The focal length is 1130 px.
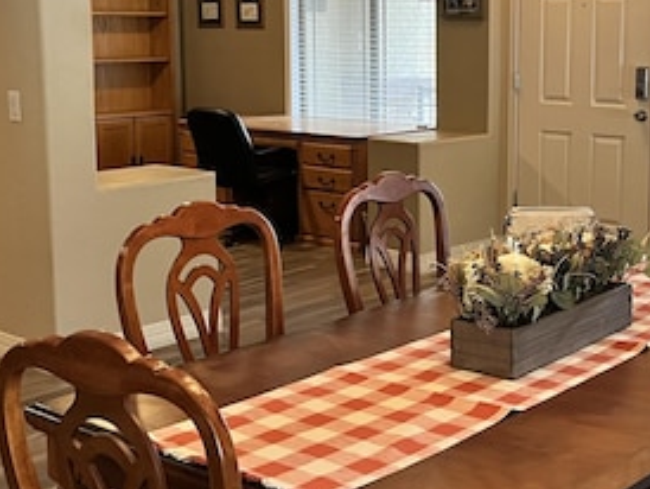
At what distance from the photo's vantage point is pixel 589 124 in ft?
20.5

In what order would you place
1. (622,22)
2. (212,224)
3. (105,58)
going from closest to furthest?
(212,224) → (622,22) → (105,58)

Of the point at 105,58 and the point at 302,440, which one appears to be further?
the point at 105,58

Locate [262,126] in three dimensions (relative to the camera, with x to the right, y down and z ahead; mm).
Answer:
(-416, -790, 7627)

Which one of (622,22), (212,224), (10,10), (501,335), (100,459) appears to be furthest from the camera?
(622,22)

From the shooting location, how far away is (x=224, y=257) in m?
2.70

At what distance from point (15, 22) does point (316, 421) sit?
3.06 meters

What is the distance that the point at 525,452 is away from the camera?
73.6 inches

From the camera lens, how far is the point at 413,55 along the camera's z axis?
307 inches

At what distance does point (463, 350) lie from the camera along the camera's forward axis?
2.30 metres

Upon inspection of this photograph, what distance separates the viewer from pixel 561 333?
233 cm

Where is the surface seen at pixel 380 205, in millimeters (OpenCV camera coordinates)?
(154, -108, 3106)

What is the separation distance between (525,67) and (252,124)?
6.94 feet

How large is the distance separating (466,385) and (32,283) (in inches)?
117

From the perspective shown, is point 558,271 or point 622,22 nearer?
point 558,271

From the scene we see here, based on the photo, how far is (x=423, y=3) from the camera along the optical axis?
7.60m

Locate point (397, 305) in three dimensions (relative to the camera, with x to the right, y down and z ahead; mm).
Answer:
(184, 151, 2859)

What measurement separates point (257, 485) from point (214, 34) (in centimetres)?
735

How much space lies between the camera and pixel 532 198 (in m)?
6.63

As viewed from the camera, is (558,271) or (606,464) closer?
(606,464)

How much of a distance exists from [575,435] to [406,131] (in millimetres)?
5246

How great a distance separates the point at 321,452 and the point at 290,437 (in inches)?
3.4

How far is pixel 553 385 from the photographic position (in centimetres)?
218
